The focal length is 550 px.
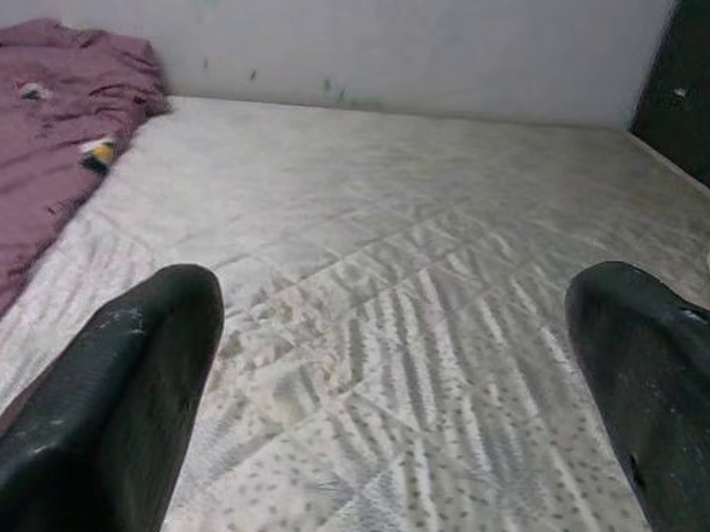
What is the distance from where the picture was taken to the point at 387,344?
2.186ft

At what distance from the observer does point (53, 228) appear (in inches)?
31.21

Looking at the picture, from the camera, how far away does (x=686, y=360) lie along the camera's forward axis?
0.068m

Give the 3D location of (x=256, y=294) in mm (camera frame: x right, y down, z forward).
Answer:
(-129, 37, 723)

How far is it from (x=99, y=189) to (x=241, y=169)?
24.9 cm

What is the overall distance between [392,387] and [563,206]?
2.003ft

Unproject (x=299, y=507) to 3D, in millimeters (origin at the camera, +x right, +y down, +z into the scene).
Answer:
(-48, 211, 479)

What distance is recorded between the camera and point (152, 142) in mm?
1086

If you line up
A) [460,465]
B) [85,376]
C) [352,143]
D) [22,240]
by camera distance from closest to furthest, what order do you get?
[85,376]
[460,465]
[22,240]
[352,143]

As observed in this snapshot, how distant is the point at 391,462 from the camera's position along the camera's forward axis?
1.720 feet

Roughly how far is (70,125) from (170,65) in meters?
0.375

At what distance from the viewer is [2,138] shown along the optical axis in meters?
0.953

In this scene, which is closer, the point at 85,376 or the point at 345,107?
the point at 85,376

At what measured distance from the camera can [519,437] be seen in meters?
0.565

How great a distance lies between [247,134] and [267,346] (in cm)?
65.9

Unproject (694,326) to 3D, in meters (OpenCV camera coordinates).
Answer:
(0.045, 0.008, 0.072)

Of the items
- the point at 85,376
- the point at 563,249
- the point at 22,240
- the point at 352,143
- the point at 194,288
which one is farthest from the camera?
the point at 352,143

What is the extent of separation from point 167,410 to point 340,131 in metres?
1.207

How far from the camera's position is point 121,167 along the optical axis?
0.985 m

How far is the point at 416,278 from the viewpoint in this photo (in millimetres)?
789

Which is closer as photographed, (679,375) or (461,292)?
(679,375)

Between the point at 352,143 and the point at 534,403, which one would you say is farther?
the point at 352,143

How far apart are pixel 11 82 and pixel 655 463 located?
131.0 centimetres
